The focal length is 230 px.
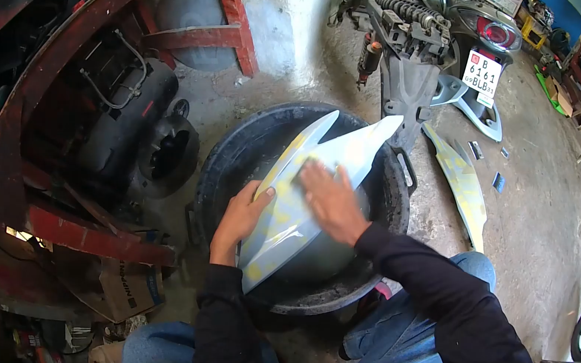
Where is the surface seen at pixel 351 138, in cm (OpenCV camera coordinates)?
(12.8, -9.0, 46.7)

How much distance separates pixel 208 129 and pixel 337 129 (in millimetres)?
561

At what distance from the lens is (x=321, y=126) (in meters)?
0.47

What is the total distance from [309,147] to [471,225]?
623mm

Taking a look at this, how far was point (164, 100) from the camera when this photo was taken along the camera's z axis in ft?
2.43

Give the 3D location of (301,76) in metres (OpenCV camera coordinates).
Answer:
(0.042, -0.422, 0.854)

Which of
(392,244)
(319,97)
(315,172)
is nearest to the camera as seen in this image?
(392,244)

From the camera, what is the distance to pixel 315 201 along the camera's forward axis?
0.38m

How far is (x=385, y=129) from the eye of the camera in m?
0.49

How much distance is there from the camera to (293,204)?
0.41m

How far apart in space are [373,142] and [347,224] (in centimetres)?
21.4

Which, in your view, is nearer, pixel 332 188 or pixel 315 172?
pixel 332 188

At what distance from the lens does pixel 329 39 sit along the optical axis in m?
0.97

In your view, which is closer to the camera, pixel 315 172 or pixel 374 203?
pixel 315 172

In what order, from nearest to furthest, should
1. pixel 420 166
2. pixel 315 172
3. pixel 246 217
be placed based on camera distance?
pixel 246 217, pixel 315 172, pixel 420 166

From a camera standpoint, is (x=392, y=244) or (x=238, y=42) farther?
(x=238, y=42)

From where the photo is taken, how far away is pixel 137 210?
0.74 m

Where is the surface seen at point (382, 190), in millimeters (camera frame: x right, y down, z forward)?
(224, 22, 526)

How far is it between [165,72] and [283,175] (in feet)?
2.14

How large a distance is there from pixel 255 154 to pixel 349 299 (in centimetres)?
42.0

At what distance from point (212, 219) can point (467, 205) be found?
2.599 ft

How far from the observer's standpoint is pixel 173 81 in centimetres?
73.6

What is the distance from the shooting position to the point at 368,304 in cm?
59.1
